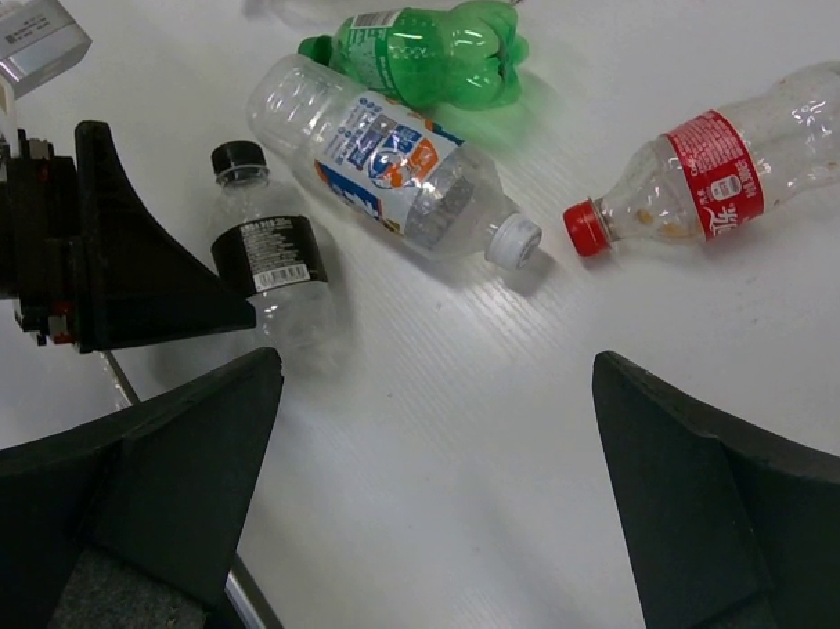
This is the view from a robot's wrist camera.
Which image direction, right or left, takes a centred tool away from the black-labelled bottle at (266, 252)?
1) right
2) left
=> 1
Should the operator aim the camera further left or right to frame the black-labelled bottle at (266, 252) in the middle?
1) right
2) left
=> 2
